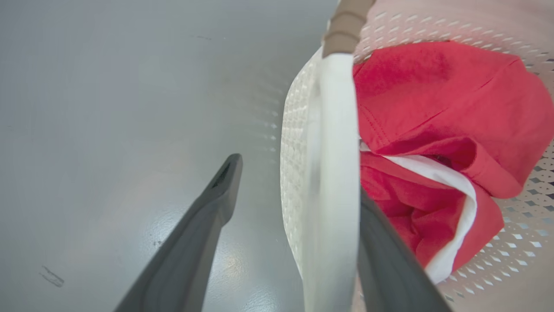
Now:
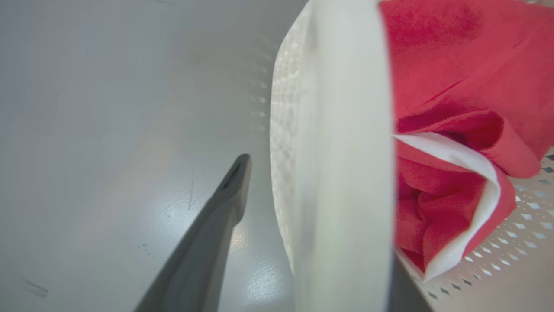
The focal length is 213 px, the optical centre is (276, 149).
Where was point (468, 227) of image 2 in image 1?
[453, 237]
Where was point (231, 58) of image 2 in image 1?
[254, 87]
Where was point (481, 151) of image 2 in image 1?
[461, 171]
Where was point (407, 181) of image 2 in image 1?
[400, 198]
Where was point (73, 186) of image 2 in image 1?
[109, 184]
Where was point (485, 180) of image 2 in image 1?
[464, 195]
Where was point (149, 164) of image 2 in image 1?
[176, 171]
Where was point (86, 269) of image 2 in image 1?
[107, 262]
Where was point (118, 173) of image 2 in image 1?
[149, 175]
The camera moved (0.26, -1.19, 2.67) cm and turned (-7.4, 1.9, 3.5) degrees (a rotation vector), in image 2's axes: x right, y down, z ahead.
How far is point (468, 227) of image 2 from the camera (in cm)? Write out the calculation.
Match in image 1: (453, 237)
Lens distortion: too large to triangulate
Depth by eye ≈ 11.8 cm
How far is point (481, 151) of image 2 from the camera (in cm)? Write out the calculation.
Match in image 1: (461, 171)
Lens distortion: too large to triangulate
Depth by eye ≈ 12.0 cm
